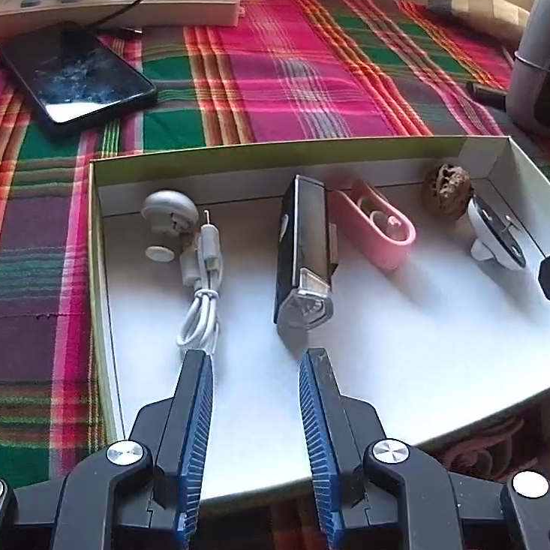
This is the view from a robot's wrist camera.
[request] Figure out the length of the pink clip seen at <377, 228>. (in centimetres) Tell me briefly.
[reply] Roughly 4.5 centimeters.
[request] Let me know the depth of the pink clip seen at <377, 228>. (in centimetres) Tell me briefly.
[reply] 20.6 centimeters, roughly.
[request] Please report the distance between the lens and the walnut seen at <448, 184>. (in centimetres) Tell me briefly.
[reply] Estimated at 22.5 centimeters.
